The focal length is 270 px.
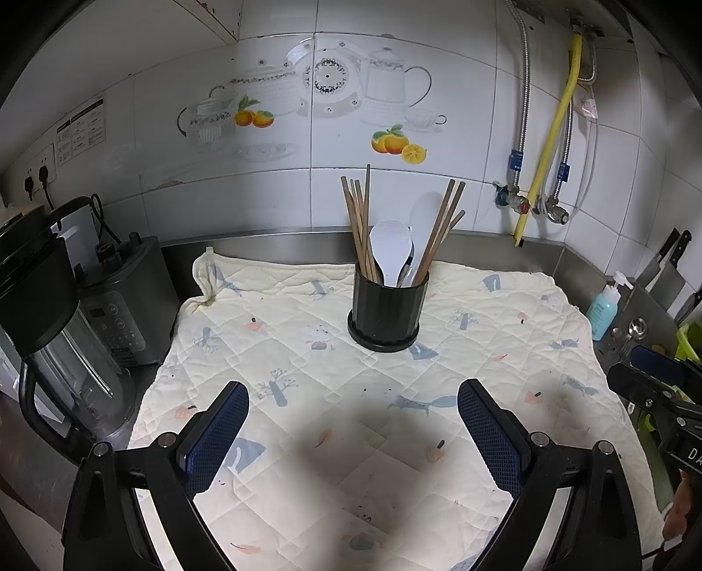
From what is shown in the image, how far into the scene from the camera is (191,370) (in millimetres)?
333

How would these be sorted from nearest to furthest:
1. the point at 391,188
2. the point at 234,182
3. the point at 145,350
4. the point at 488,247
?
the point at 145,350 → the point at 234,182 → the point at 391,188 → the point at 488,247

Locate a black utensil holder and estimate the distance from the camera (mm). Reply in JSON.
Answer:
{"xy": [386, 308], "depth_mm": 346}

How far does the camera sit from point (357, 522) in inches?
7.84

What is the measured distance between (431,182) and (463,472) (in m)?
0.457

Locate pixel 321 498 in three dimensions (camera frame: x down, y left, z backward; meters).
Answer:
(0.193, 0.030, -0.219)

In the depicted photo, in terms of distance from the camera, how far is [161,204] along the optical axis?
38.3 centimetres

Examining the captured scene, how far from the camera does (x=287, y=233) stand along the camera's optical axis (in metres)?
0.444

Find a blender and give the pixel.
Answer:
(53, 316)

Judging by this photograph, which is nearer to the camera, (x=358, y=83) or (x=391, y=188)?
(x=358, y=83)

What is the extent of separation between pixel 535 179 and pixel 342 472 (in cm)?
62.3

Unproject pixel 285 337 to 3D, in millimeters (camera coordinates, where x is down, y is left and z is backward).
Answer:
(50, 100, -400)

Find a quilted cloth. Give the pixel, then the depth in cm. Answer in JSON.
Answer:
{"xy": [307, 395], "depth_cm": 32.2}

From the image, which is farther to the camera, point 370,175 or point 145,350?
point 370,175

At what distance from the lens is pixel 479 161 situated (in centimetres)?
42.3

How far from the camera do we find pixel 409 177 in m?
0.434

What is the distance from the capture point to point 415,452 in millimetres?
264

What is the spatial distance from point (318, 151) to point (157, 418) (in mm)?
461

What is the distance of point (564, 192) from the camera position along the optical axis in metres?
0.464

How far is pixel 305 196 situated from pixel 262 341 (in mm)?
250

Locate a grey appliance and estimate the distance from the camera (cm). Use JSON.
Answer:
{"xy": [127, 299], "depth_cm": 26.6}
